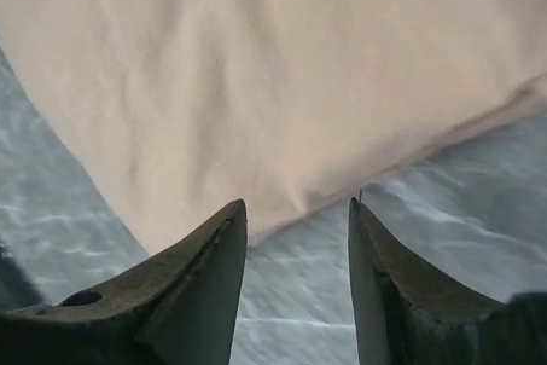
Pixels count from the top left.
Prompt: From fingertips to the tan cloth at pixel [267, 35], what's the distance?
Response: 6.2 centimetres.

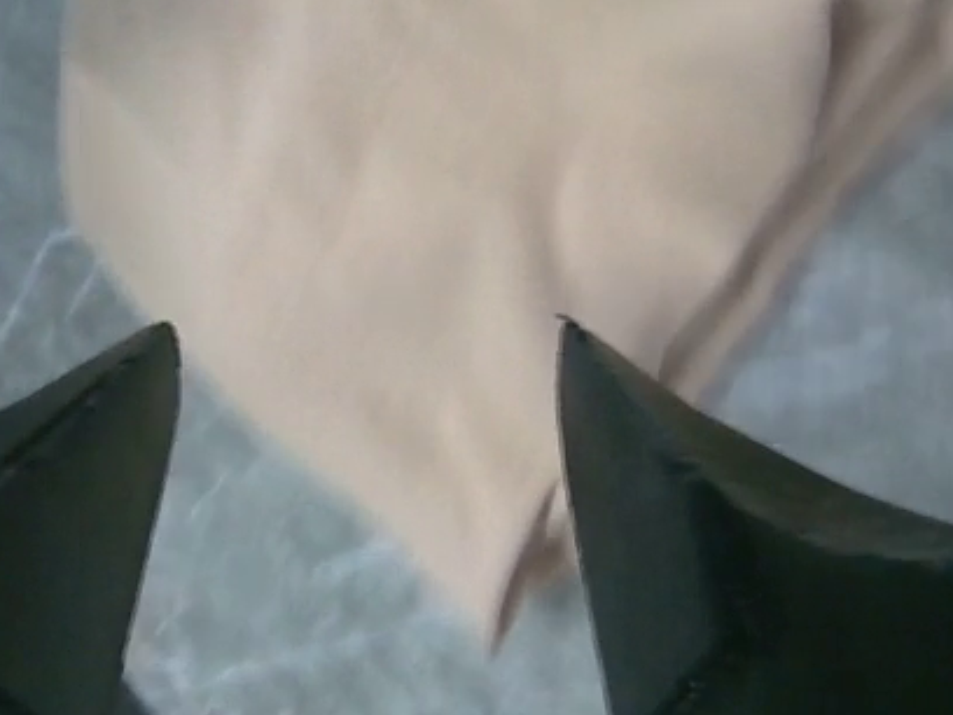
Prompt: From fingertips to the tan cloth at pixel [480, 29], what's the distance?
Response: 8.5 centimetres.

